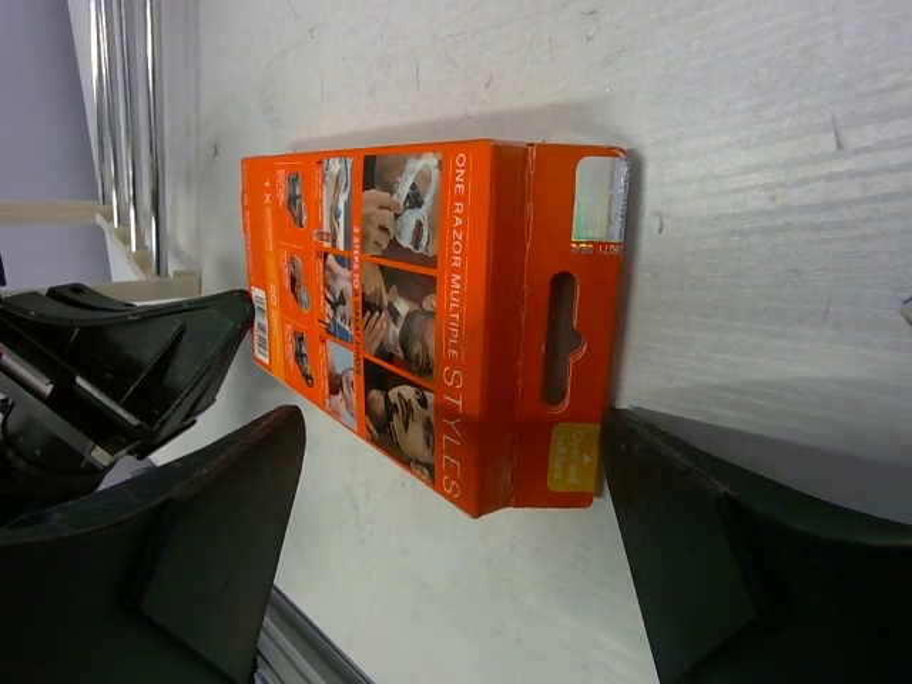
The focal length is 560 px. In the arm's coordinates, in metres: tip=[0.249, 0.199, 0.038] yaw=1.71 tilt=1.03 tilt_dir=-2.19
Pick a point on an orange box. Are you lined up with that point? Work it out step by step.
Orange box: pixel (425, 277)
Where the gripper would land, going straight down: (445, 409)
Gap right in the image ≈ -0.009 m
Gap up in the image ≈ 0.035 m
Image right, in the arm's axes = (cos(yaw), sin(yaw)) = (cos(1.71), sin(1.71)) = (-0.139, 0.990)
Image up, in the arm's axes = (-sin(yaw), cos(yaw)) = (-0.990, -0.139)
Move = gap right * image right + gap up * image up = -0.009 * (-0.139, 0.990) + 0.035 * (-0.990, -0.139) = (-0.033, -0.014) m
Target = tip + move = (0.249, 0.199) + (-0.033, -0.014) = (0.216, 0.185) m
Distance to move = sqrt((-0.033)^2 + (-0.014)^2) = 0.036 m
Lined up (within 0.02 m)? 0.036 >= 0.02, so no
